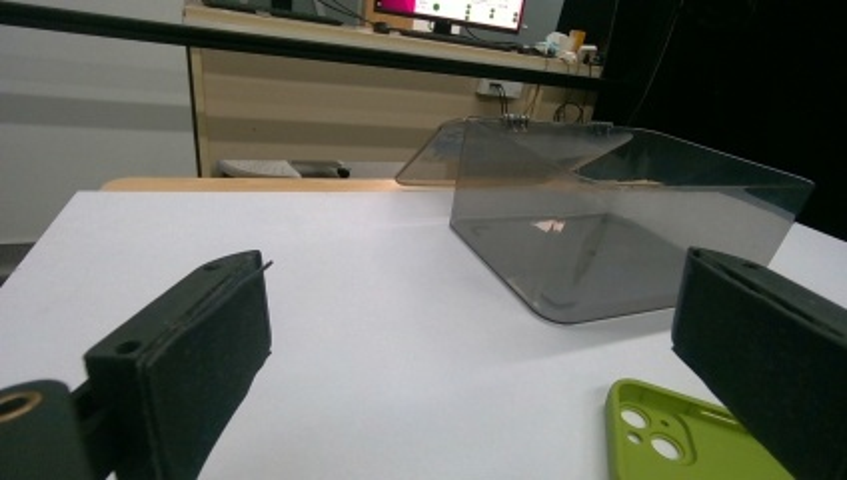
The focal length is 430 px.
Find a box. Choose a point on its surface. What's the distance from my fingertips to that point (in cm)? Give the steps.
Where the fingertips would meet: at (461, 268), depth ≈ 11.4 cm
Box: at (590, 201), depth ≈ 24.4 cm
Ahead = object depth - fingertip depth = 24.4 - 11.4 = 13.0 cm
Right of the fingertips ≈ 8.4 cm
Down from the fingertips ≈ -2.9 cm
Total distance = sqrt(ahead^2 + right^2 + down^2) = sqrt(13.0^2 + 8.4^2 + (-2.9)^2) = 15.7 cm
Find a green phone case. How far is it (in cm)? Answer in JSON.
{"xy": [678, 439], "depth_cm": 21.0}
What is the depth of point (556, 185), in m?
0.26
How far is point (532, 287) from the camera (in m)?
0.29
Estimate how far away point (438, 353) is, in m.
0.24
